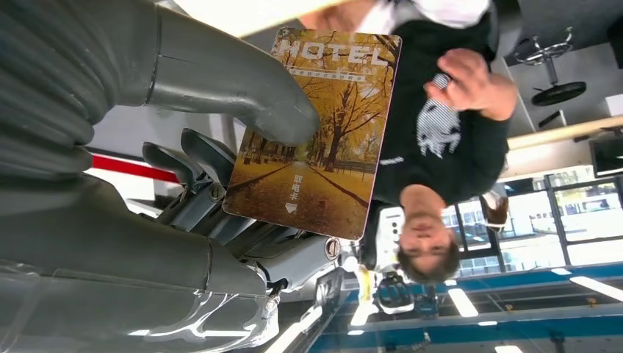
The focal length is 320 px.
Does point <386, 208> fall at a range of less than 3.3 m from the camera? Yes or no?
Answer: yes
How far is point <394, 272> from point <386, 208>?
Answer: ~41.2 cm
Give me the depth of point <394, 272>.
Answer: Its depth is about 197.8 cm.
